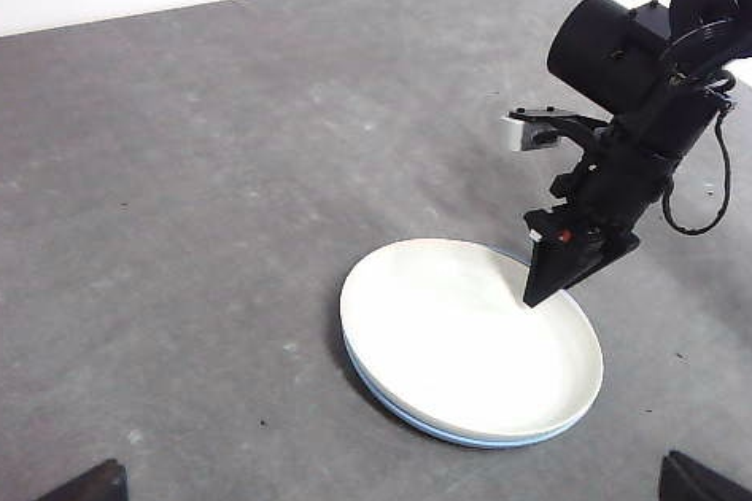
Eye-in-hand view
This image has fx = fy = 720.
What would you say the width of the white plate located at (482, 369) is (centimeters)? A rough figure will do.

I'd say 20 centimeters.

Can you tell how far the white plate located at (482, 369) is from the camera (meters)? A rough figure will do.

Maybe 0.54 meters.

